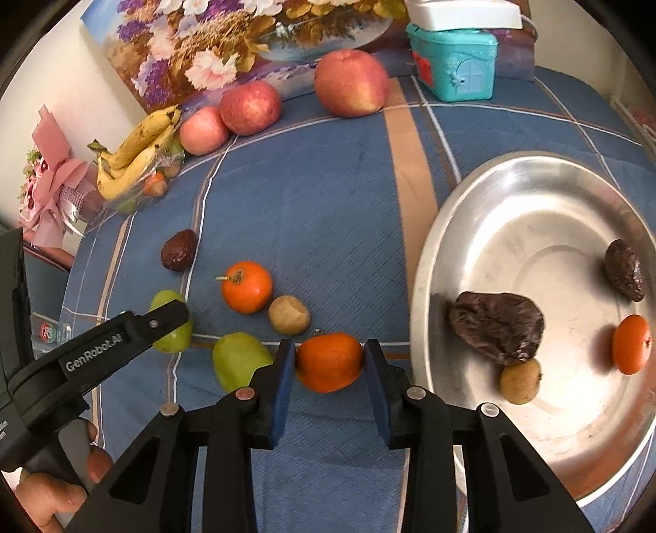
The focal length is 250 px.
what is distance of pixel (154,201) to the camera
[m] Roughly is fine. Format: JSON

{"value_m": 0.29}

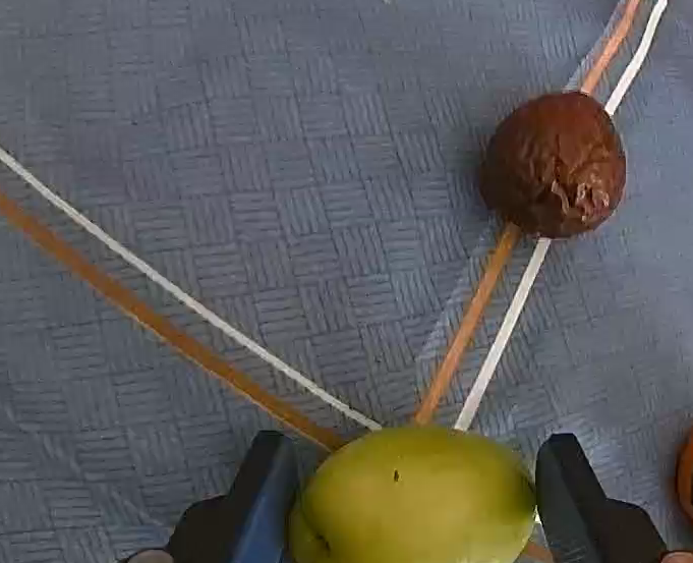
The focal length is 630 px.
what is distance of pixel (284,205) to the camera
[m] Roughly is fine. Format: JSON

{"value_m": 0.13}

